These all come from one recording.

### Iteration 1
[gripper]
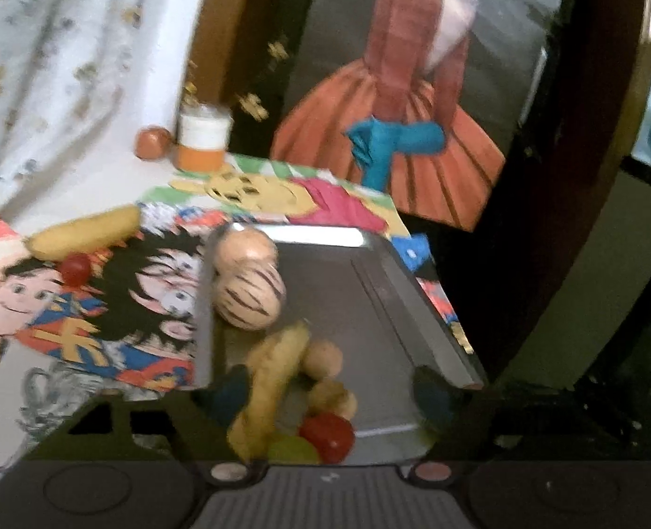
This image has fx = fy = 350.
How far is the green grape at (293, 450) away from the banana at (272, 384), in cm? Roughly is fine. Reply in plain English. Straight line: 5 cm.

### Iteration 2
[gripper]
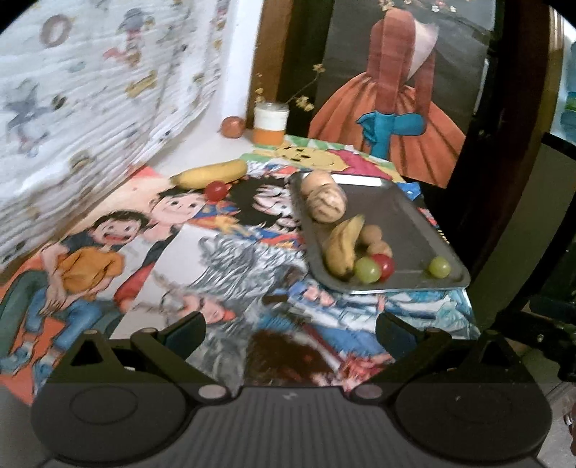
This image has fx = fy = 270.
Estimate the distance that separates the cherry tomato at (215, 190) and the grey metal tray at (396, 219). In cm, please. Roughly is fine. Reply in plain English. Around 27 cm.

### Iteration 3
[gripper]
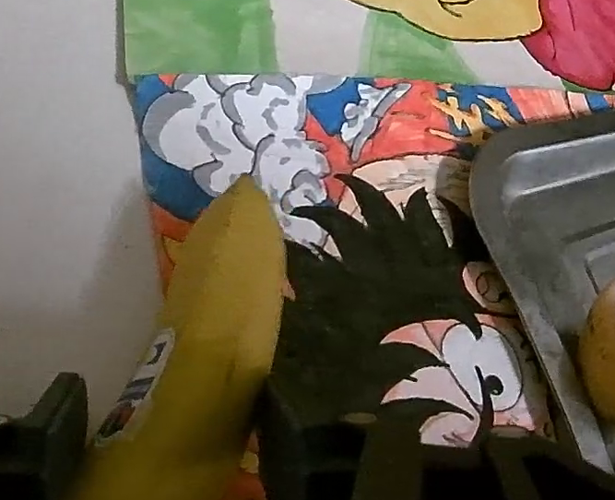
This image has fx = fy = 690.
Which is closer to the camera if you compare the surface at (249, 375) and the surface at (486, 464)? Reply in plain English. Should be the surface at (486, 464).
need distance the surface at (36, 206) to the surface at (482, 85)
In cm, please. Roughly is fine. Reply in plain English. Approximately 19 cm.
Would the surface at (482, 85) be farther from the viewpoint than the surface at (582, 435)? Yes
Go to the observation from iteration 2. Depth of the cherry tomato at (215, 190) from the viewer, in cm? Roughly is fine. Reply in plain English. Roughly 35 cm.
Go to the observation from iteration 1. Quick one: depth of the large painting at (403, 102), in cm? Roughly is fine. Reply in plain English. 76 cm.
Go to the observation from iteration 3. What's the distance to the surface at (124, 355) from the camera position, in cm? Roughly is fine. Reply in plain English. That's 18 cm.
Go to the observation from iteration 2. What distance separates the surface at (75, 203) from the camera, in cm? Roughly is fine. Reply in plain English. About 22 cm from the camera.
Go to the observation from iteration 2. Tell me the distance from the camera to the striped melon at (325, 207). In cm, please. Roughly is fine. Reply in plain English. It's 33 cm away.
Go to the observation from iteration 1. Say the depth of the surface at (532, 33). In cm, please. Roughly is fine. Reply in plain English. The surface at (532, 33) sits about 65 cm away.
